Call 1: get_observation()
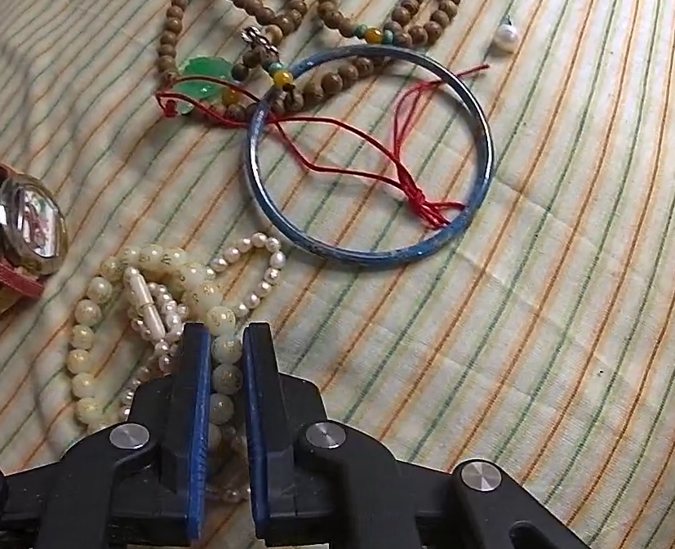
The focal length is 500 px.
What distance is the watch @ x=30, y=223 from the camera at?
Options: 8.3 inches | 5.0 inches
5.0 inches

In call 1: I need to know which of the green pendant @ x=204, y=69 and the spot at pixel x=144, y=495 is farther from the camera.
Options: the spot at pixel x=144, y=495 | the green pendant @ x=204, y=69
the green pendant @ x=204, y=69

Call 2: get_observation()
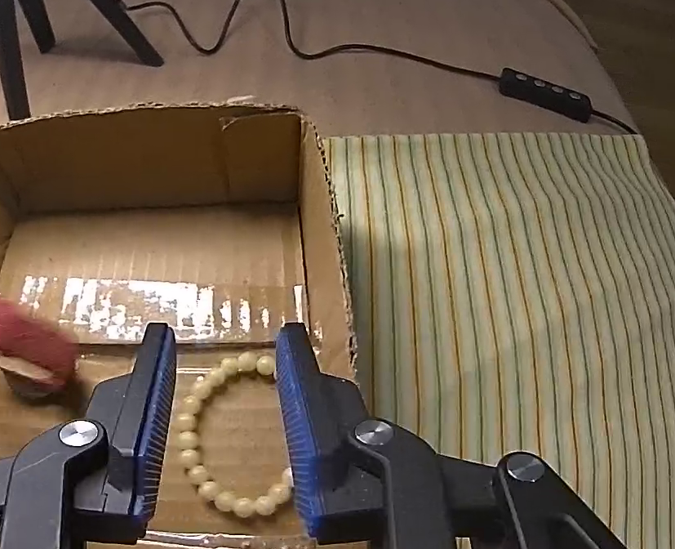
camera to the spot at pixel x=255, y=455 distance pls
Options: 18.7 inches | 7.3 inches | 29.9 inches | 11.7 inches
7.3 inches

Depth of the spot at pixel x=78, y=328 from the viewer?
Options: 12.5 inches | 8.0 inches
8.0 inches

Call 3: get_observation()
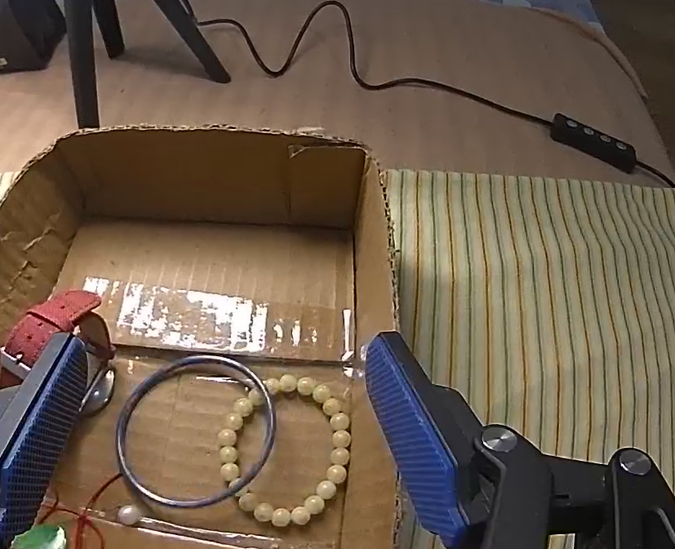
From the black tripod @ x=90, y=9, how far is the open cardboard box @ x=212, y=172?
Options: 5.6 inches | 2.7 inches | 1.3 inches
5.6 inches

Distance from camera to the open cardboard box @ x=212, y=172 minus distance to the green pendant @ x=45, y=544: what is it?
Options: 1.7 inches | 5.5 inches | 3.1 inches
3.1 inches

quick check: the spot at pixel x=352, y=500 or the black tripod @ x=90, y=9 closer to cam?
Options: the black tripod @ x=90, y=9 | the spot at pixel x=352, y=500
the spot at pixel x=352, y=500

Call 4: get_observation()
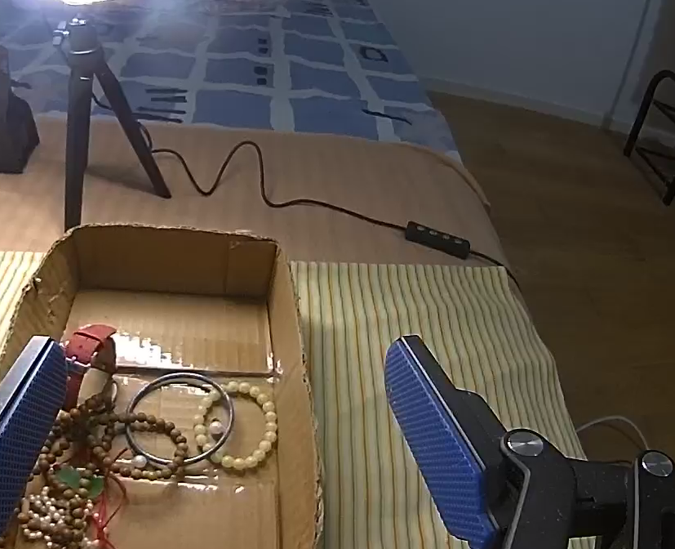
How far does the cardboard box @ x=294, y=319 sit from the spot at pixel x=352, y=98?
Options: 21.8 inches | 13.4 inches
21.8 inches

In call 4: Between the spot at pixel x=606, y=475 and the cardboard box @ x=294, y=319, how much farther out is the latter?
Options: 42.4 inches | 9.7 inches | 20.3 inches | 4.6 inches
9.7 inches

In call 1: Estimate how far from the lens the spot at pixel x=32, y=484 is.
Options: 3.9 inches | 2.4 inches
2.4 inches

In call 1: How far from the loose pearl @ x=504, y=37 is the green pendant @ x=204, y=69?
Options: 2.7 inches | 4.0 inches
4.0 inches

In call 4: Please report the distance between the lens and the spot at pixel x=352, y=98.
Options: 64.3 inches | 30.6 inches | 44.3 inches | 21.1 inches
30.6 inches

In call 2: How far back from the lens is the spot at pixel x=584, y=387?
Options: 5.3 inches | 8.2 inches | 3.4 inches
8.2 inches

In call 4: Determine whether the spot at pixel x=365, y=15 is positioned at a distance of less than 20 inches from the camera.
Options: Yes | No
No

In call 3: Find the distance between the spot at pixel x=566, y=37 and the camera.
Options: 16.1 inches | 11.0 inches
16.1 inches

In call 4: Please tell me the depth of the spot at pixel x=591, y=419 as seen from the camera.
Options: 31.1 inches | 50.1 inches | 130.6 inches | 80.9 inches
31.1 inches

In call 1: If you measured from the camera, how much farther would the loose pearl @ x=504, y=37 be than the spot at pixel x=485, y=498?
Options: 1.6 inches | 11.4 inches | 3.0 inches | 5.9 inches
3.0 inches

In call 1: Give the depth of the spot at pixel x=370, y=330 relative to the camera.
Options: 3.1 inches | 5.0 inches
5.0 inches

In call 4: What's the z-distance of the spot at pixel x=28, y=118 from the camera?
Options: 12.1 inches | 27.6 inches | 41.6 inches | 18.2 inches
18.2 inches

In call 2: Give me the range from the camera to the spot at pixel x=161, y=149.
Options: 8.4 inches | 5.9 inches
8.4 inches

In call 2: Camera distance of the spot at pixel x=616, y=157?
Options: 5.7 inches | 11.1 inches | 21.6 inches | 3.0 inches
11.1 inches

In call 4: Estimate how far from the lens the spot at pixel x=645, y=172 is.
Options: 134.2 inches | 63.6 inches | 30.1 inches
63.6 inches

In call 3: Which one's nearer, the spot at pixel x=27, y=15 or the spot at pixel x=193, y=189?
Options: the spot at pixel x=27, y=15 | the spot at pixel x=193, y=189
the spot at pixel x=193, y=189

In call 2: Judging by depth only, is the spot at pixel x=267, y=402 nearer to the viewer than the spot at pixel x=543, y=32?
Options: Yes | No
Yes

